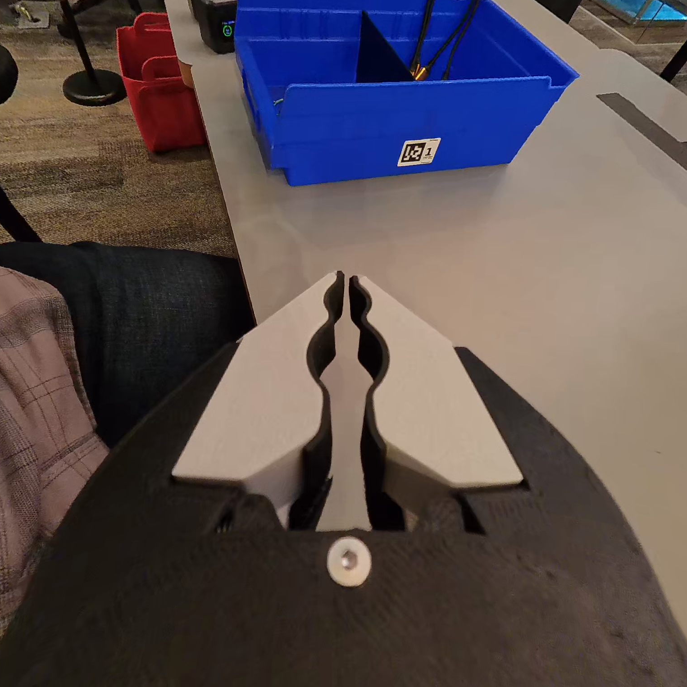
how much farther is pixel [552, 40] compared to pixel [525, 217]
Measure in inches.
Answer: 9.5 inches more distance.
Are the camera and pixel [616, 462] separated by more than 20 inches? Yes or no?
Answer: No
What's the depth to pixel [406, 479] (inches)?
Answer: Approximately 2.8 inches.
is the camera less than 17 inches away from pixel [484, 86]
Yes or no?
Answer: Yes
Need the closer of pixel [649, 45] and pixel [382, 379] to the camera.
Answer: Should be pixel [382, 379].
So how far is pixel [552, 40] from pixel [406, 479] (inches)?
Answer: The distance is about 34.5 inches.
